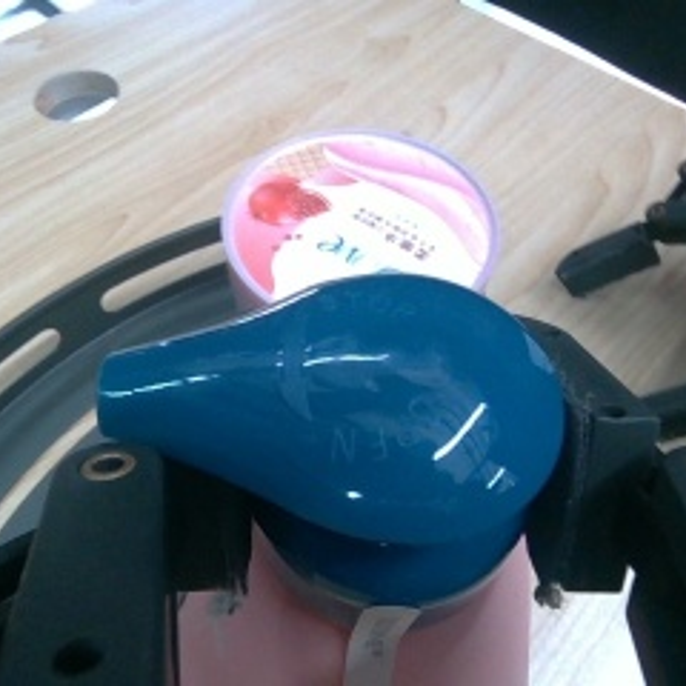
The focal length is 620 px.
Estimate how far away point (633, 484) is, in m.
0.079
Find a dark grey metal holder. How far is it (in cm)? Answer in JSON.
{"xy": [1, 387], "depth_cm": 24.6}
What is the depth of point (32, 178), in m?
0.330
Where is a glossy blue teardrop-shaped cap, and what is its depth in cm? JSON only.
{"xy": [344, 415], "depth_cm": 7.4}
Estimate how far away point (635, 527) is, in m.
0.078
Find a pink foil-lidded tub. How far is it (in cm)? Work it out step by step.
Position in the image: (358, 215)
Opposite edges: (220, 225), (488, 202)
Size in pixels = sqrt((488 - 220)^2 + (225 - 202)^2) = 269 px
Actual size: about 9.5 cm
Depth = focal length * actual size / size in pixels = 620 * 9.5 / 269 = 21.9 cm
